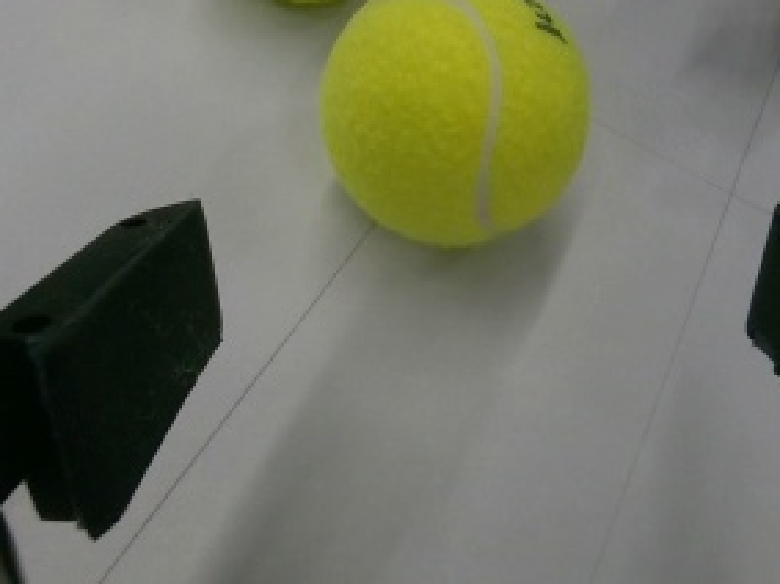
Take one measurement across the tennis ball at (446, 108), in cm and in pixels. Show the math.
Physical size: about 6.0 cm
Endpoints: (323, 108), (588, 108)
Size in pixels = 588 - 323 = 265 px
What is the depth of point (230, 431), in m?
0.14
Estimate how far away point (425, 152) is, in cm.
12.4
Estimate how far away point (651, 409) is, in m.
0.16
